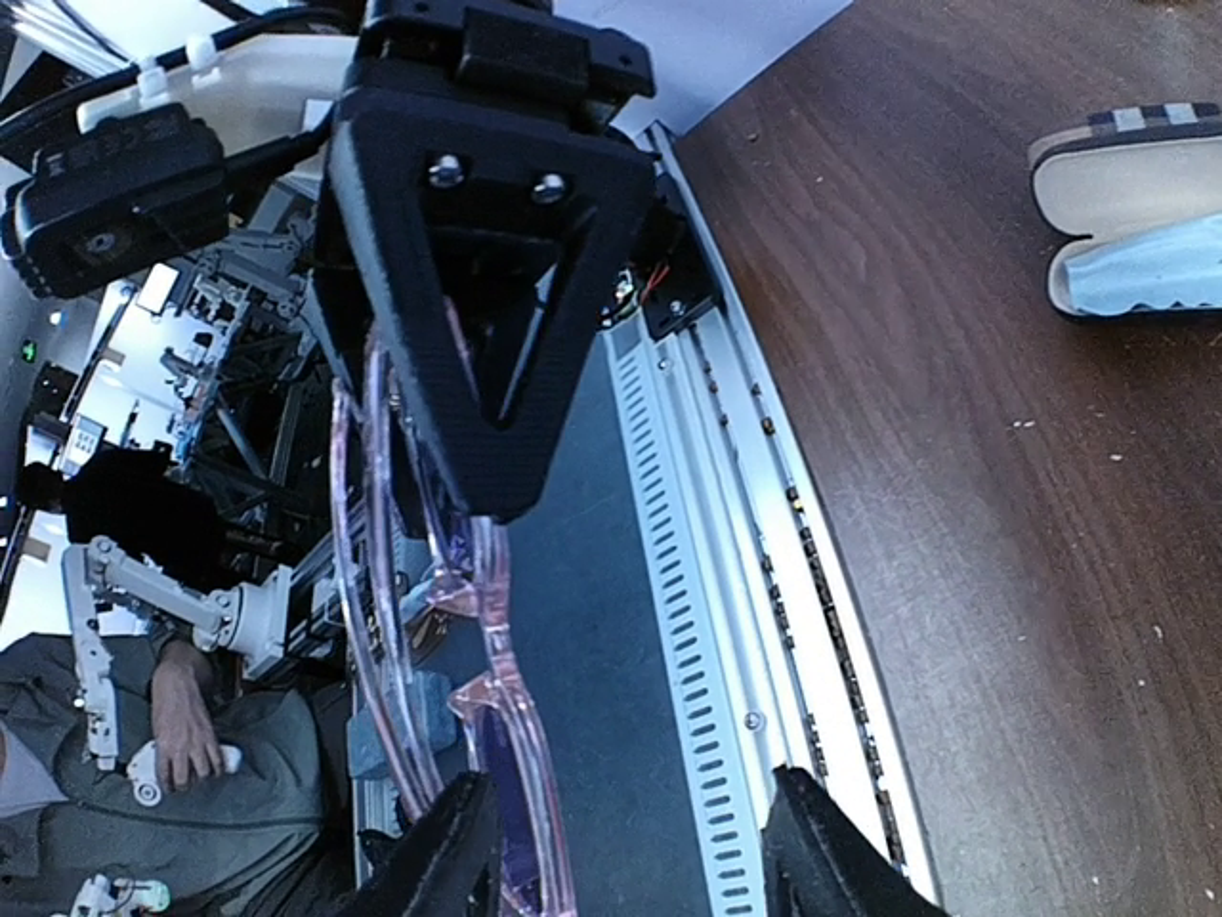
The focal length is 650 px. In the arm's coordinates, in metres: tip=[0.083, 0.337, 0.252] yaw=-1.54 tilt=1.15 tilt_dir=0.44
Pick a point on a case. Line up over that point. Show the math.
Case: at (1131, 172)
Spot straight below the gripper: (976, 780)
Gap right in the picture ≈ 0.177 m
Gap up in the picture ≈ 0.231 m
Picture right, in the arm's axes = (cos(yaw), sin(yaw)) = (cos(-1.54), sin(-1.54)) = (0.031, -1.000)
Picture up, in the arm's axes = (-sin(yaw), cos(yaw)) = (1.000, 0.031)
Move = gap right × picture right + gap up × picture up = 0.177 × (0.031, -1.000) + 0.231 × (1.000, 0.031) = (0.236, -0.170) m
Goal = tip + move = (0.083, 0.337) + (0.236, -0.170) = (0.319, 0.167) m
Length of the move = √(0.236² + (-0.170)²) = 0.291 m
Lined up to begin with (within 0.02 m)? 0.291 ≥ 0.02, so no
